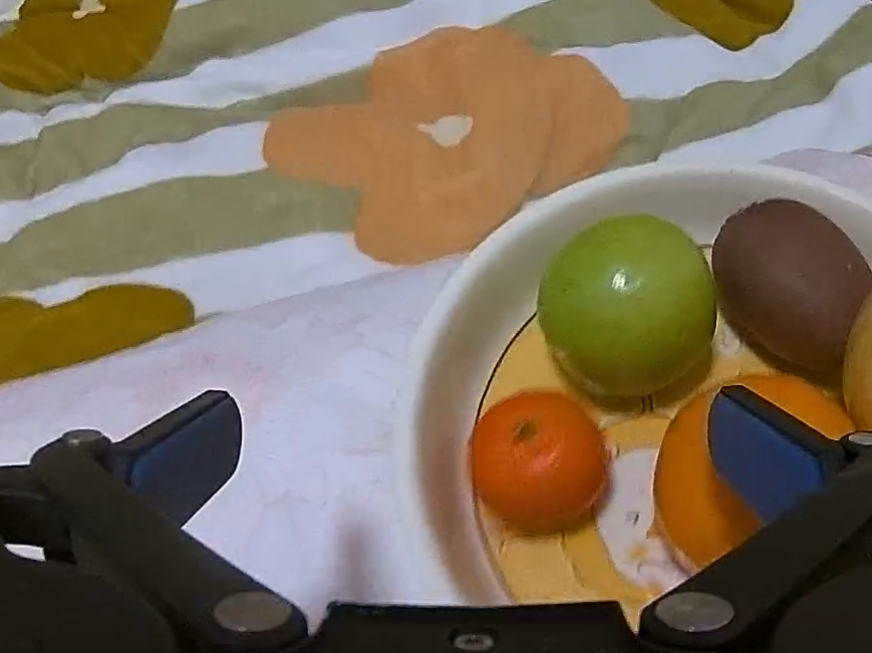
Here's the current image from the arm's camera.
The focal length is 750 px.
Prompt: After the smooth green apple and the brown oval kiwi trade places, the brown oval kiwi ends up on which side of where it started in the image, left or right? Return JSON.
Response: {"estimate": "left"}

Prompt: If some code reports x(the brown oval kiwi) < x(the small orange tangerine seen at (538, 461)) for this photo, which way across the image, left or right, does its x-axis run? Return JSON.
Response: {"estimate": "left"}

